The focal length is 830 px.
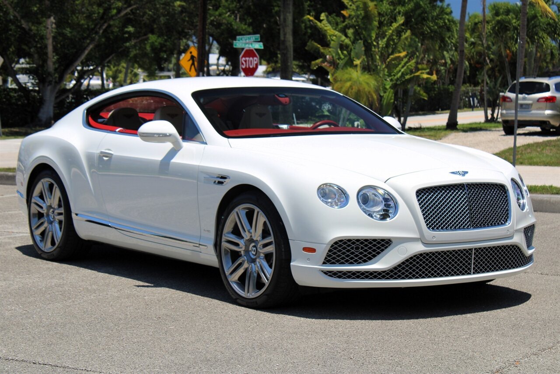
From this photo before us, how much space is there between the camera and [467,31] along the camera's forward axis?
50406mm

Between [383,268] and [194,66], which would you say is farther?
[194,66]

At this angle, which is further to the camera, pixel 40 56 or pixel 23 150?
pixel 40 56

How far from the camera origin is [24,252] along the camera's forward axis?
779 cm

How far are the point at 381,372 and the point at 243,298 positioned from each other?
160 cm

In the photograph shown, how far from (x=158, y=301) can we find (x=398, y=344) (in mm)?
1921

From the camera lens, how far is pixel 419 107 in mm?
52969

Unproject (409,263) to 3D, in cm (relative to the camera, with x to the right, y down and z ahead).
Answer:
(80, 47, 516)

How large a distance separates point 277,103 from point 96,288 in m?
1.99

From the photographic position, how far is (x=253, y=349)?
4.58 metres

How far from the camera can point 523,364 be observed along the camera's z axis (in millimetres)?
4273

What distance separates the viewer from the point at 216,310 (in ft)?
18.1

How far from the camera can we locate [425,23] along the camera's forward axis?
35.8 metres

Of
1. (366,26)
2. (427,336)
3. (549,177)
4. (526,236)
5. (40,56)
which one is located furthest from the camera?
(40,56)

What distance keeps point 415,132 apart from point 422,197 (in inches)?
859

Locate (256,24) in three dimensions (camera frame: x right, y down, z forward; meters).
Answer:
(-1.27, -8.83, 45.16)

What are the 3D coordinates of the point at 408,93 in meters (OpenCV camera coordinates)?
(4.95, -3.60, 31.89)

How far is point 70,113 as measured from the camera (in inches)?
305

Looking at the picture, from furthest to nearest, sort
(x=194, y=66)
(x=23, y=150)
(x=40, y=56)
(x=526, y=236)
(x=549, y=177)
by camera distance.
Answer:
(x=40, y=56) > (x=194, y=66) > (x=549, y=177) > (x=23, y=150) > (x=526, y=236)

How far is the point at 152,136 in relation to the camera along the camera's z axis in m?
5.99

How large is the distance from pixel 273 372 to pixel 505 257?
2.11m

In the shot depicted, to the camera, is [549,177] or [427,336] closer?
[427,336]

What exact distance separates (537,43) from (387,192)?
36.5 meters
